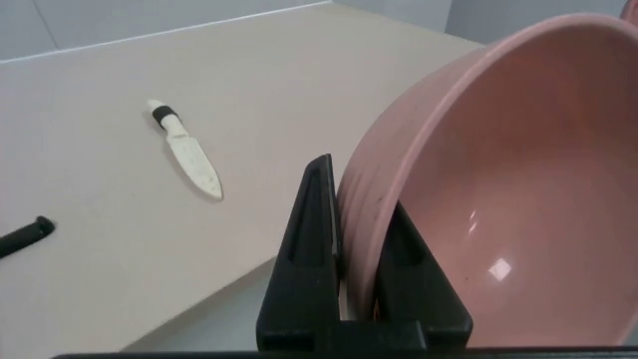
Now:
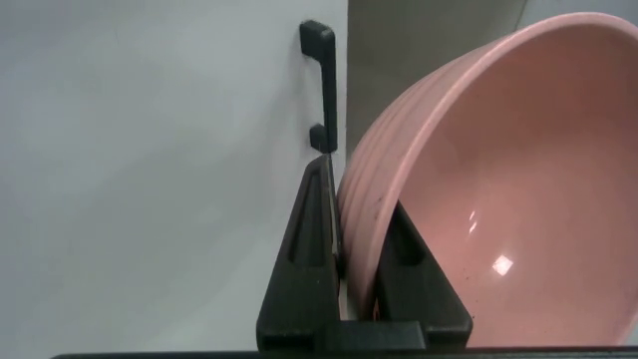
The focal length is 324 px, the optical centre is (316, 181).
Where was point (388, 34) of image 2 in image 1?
hidden
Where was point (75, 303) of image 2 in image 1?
out of view
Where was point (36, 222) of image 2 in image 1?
out of view
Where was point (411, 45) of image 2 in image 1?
hidden
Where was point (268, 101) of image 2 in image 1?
hidden
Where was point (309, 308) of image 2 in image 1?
on the gripper
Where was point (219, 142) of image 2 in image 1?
hidden
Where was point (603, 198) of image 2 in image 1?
out of view
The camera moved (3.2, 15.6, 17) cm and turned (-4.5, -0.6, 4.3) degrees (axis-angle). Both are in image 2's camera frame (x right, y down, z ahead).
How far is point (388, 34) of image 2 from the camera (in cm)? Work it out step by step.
Match in image 1: hidden, so can't triangulate
Depth by eye ≈ 65.5 cm
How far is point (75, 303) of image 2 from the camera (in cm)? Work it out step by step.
Match in image 1: out of view, so can't triangulate
Depth by eye ≈ 18.7 cm
